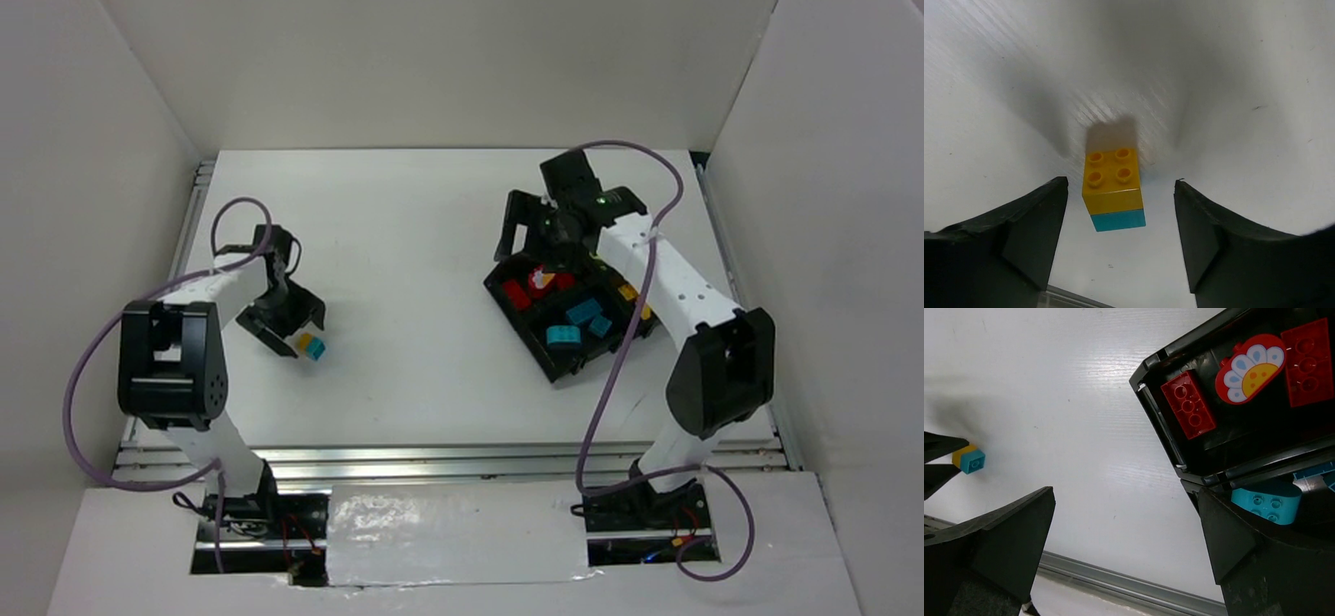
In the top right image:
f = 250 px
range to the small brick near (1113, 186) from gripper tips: 1.4 centimeters.
